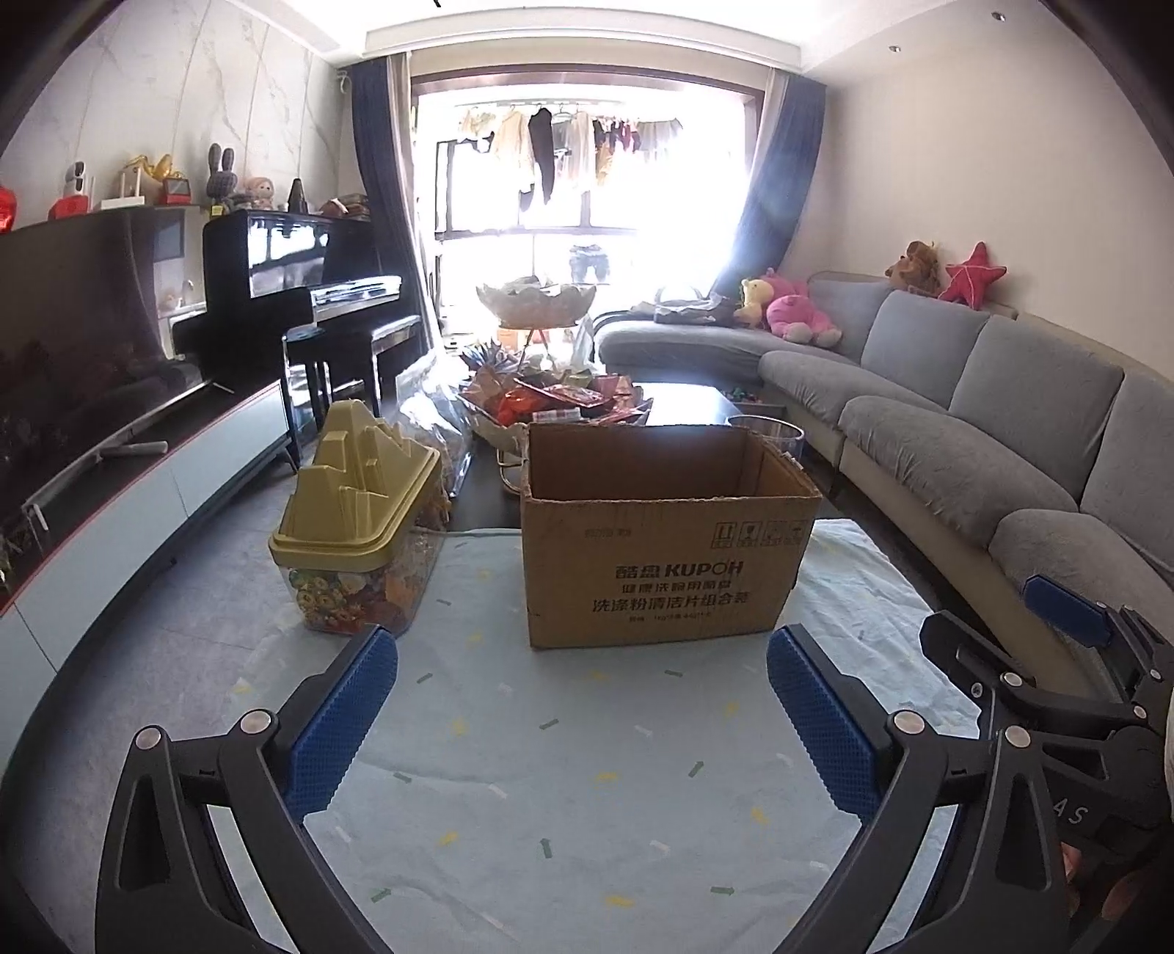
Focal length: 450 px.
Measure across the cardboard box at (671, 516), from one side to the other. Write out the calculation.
Actual size ≈ 20.5 cm
Edge pixels: (671, 425), (671, 642)
Size in the image = 642 - 425 = 217 px
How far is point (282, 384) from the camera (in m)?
1.390
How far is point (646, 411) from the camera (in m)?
0.590
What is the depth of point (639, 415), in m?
0.593
